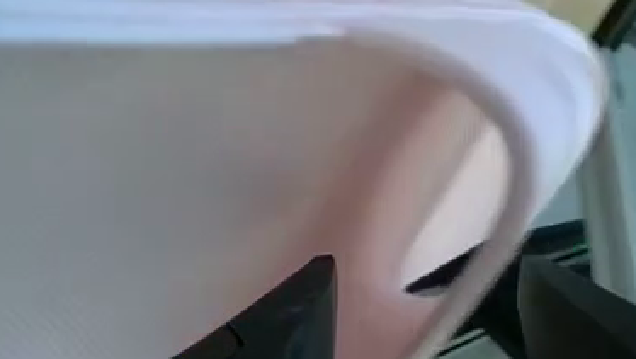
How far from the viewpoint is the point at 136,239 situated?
139 millimetres

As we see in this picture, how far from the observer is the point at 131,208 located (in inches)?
5.19

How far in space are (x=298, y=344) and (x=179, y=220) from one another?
0.266 ft

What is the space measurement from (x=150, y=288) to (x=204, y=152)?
0.045 m

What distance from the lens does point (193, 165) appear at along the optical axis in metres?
0.135

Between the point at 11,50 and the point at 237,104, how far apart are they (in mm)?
48

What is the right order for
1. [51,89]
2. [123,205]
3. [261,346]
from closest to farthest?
[261,346] < [51,89] < [123,205]

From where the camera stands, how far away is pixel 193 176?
0.137m

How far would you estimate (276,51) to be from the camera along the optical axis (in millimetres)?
127

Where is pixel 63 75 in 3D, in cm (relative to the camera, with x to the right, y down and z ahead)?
(-4.5, -1.9, 10.3)

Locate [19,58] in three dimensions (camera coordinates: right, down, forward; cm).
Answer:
(-5.0, -2.0, 9.6)

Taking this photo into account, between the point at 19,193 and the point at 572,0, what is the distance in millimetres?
187

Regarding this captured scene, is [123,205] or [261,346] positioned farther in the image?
[123,205]

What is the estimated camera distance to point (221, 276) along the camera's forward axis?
169mm

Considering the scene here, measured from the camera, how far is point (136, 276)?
14.7 centimetres

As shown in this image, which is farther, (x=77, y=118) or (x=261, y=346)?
(x=77, y=118)

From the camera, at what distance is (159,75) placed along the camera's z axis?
0.374ft

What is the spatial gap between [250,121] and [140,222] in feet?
0.117

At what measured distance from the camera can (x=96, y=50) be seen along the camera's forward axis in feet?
0.337

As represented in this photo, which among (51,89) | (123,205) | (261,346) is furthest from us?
(123,205)

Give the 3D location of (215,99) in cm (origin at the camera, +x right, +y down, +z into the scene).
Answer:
(-2.3, -1.8, 12.6)

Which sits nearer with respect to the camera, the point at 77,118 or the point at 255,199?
the point at 77,118

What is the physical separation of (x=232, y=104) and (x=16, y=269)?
59mm
